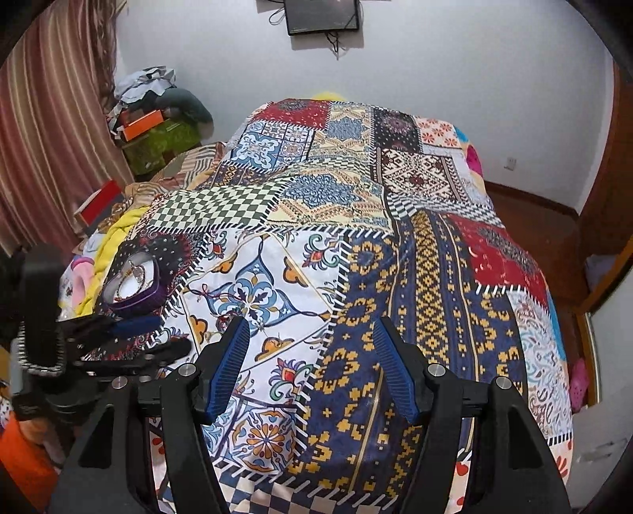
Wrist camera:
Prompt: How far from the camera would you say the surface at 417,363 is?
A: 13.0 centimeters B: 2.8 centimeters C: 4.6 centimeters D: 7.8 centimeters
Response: D

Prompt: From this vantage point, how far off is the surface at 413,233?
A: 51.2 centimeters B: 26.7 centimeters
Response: B

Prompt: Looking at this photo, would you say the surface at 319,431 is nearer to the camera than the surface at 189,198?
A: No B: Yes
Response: B

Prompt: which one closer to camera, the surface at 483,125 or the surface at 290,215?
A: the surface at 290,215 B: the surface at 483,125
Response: A

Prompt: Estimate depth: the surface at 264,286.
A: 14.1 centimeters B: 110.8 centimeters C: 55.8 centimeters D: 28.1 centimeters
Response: D

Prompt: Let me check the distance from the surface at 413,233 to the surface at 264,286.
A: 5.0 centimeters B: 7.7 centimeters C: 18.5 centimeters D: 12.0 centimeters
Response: C

